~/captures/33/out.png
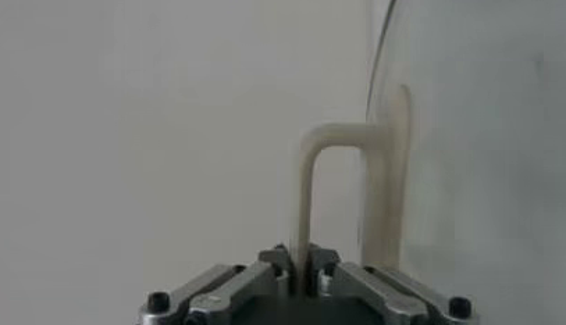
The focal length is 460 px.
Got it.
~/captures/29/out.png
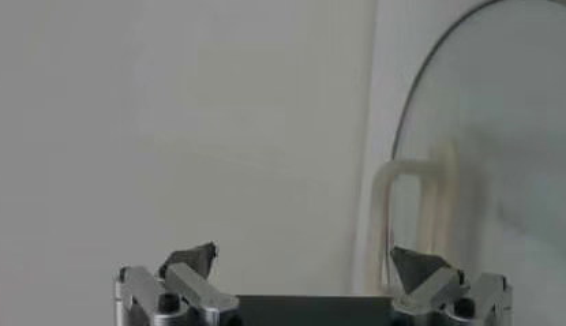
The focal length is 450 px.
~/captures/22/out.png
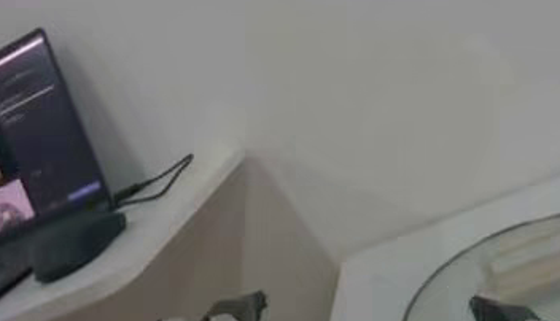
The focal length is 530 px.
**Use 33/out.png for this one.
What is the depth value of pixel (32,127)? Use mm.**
Maybe 456 millimeters.

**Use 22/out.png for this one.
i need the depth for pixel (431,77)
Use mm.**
It's about 633 millimeters away.

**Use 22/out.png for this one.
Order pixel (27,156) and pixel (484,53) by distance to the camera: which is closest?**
Pixel (484,53), by the look of it.

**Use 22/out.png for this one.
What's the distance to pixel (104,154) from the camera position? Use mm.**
Around 766 millimeters.

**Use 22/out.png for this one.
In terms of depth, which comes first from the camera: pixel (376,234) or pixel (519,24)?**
I'd say pixel (519,24).

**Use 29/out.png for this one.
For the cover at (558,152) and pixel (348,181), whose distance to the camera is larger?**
It's pixel (348,181).

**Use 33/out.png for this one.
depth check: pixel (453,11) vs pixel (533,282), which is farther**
Probably pixel (453,11).

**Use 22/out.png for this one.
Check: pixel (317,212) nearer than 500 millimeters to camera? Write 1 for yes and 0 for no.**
0

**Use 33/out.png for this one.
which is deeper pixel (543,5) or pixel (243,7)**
Pixel (243,7) is farther.

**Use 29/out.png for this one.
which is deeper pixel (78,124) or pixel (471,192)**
The farther one is pixel (78,124).

